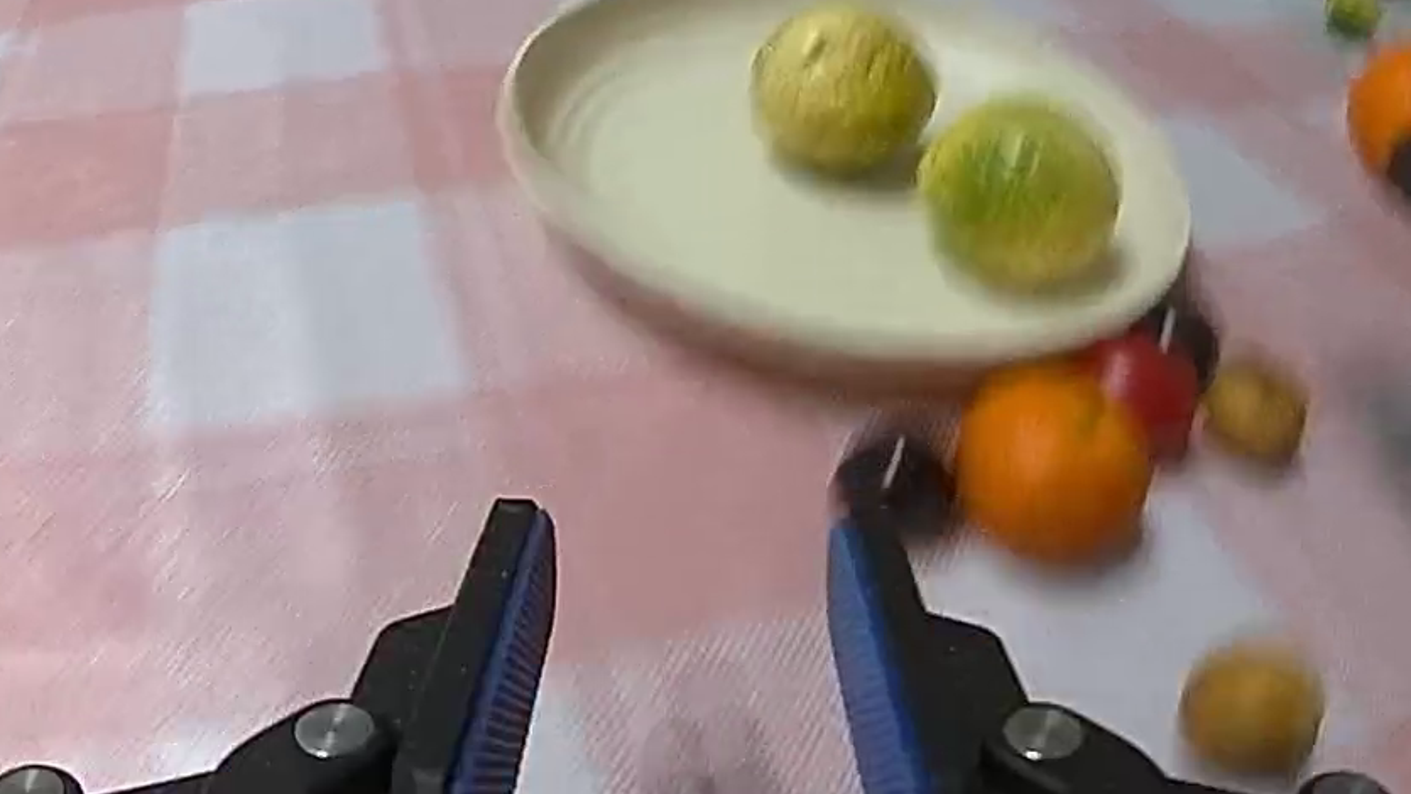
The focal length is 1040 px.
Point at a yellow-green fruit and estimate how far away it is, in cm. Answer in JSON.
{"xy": [845, 92], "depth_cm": 28.0}
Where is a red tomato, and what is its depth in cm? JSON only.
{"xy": [1154, 382], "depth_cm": 22.0}
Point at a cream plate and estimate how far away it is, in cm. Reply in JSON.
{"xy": [629, 130], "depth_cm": 31.3}
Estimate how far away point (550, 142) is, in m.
0.29
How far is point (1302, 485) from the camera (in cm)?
22.8
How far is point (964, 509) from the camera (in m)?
0.21
